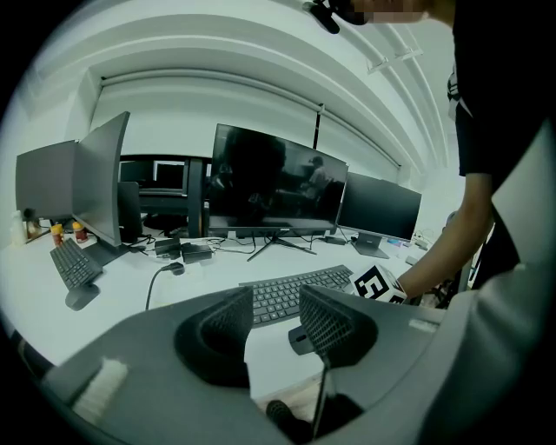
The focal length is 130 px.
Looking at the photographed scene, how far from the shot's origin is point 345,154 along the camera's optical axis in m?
1.11

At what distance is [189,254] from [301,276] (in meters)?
0.36

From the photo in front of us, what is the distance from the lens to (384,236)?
68.0 cm

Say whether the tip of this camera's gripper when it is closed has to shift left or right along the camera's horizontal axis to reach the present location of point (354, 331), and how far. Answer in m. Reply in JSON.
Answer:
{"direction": "right", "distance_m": 0.025}

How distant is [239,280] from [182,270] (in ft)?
0.55

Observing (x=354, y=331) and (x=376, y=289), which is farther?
(x=376, y=289)

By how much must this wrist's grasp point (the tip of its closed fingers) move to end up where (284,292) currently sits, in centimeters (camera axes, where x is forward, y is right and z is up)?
(22.2, 0.9, -14.1)

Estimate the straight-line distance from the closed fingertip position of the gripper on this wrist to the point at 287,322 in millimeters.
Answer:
230

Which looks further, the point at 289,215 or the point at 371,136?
the point at 371,136

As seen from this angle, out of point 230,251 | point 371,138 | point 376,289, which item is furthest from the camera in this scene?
point 371,138

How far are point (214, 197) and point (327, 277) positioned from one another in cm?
47.3

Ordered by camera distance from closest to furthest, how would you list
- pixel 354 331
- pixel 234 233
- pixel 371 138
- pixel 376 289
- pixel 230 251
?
pixel 354 331 < pixel 376 289 < pixel 230 251 < pixel 234 233 < pixel 371 138

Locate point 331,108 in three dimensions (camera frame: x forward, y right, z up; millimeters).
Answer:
(860, 449, 958)

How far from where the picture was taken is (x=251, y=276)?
0.40m

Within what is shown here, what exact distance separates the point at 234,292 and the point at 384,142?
1.90 meters

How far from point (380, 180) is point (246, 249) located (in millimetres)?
816

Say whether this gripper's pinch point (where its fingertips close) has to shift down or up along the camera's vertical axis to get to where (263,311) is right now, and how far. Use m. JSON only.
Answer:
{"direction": "down", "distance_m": 0.154}

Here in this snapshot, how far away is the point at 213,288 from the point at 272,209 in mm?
344

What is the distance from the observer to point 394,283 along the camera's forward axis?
6.21 inches

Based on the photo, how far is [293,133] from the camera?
88.1 centimetres

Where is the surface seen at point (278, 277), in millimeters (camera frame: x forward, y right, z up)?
(414, 0, -187)

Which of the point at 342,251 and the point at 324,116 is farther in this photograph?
the point at 324,116

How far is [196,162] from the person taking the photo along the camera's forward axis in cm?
71.3

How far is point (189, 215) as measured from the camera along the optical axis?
2.580ft

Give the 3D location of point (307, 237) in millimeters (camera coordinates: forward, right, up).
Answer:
(808, 181, -103)

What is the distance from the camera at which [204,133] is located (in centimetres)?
66.5

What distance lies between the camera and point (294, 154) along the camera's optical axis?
0.48 metres
